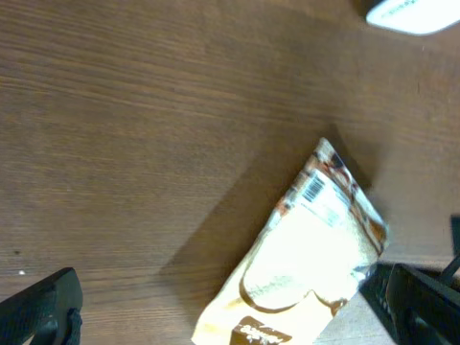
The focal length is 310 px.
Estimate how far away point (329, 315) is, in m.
0.316
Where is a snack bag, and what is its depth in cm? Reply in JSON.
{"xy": [300, 273], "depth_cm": 29.6}
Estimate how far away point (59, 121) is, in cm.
23.6
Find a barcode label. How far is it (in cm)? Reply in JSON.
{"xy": [315, 186], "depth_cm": 29.4}
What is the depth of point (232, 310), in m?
0.274
